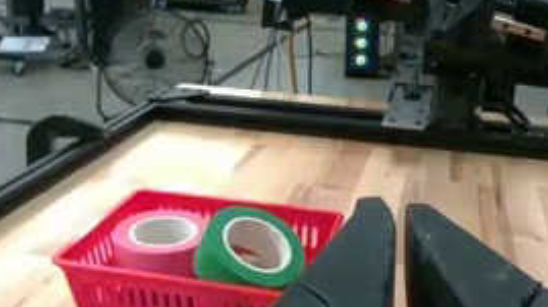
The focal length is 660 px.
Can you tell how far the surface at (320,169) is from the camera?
I'd estimate 522 millimeters.
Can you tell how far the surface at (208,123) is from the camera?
I'd estimate 622 millimeters.
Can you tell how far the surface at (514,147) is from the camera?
I'd estimate 559 millimeters.
